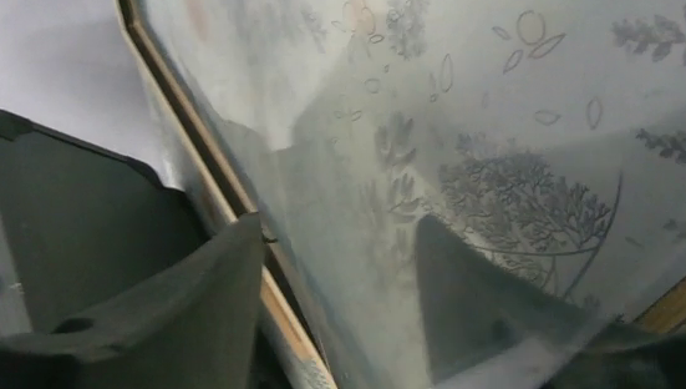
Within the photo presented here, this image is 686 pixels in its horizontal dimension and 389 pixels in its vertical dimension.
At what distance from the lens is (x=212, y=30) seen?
297 mm

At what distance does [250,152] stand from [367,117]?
154mm

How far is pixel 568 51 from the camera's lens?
4.06 inches

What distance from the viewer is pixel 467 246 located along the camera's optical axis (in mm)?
163

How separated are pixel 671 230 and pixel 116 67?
1.950 ft

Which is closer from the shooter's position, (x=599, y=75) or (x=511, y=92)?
(x=599, y=75)

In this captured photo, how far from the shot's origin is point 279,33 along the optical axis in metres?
0.219

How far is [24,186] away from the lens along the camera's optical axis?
40.7 cm

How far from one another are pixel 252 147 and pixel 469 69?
0.208 meters

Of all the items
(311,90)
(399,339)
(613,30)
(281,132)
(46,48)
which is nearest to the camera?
(613,30)

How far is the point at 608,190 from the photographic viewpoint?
10.9 centimetres

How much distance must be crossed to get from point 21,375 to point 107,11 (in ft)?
1.872

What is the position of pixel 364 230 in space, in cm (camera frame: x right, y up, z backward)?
(0.9, -1.4, -22.5)

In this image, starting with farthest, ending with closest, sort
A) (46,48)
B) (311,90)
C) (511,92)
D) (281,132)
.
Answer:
(46,48), (281,132), (311,90), (511,92)

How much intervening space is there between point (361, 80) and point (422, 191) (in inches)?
1.64

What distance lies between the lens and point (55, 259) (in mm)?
387

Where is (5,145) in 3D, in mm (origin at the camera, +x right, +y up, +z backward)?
(-268, 39, -422)

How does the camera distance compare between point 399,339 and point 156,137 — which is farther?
point 156,137

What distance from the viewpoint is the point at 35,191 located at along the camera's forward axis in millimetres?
416

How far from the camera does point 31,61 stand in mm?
525

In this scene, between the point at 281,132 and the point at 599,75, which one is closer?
the point at 599,75

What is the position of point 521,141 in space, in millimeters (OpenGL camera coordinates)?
(41, 12, -125)

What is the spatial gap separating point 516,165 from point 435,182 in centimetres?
3.7
